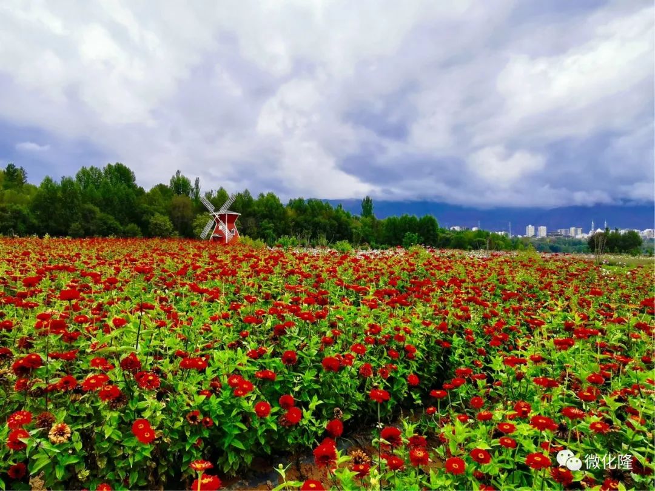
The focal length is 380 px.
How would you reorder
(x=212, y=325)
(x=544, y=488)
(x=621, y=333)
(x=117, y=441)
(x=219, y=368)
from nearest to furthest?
(x=544, y=488), (x=117, y=441), (x=219, y=368), (x=212, y=325), (x=621, y=333)

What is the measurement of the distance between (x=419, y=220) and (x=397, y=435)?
50.1 meters

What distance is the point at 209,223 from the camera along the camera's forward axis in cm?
3038

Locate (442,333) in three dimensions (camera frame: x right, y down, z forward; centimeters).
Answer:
(130, 99, 430)

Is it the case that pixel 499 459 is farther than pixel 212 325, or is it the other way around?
pixel 212 325

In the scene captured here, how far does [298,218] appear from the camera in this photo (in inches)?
1850

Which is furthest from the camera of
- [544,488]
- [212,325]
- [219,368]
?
[212,325]

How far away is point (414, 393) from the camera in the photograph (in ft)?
12.8

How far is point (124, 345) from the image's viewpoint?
2.73m

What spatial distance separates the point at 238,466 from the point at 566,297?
547 centimetres

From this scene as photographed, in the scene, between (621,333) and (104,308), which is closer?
(104,308)

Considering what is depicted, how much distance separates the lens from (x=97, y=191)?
37625mm

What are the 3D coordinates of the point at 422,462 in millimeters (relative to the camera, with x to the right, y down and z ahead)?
(453, 1035, 1812)

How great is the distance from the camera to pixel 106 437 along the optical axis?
2.18 metres

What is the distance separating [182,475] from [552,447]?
2445 millimetres

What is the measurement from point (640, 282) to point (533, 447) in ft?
25.8

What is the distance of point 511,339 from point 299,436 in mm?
3214

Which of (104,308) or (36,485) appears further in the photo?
(104,308)

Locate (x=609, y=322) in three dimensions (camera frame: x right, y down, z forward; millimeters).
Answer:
(3357, 921, 4523)

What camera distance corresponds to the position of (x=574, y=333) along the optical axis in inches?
135

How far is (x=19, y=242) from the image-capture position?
38.9 feet

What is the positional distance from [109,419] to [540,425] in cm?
246

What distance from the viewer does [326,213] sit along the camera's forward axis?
50125 millimetres
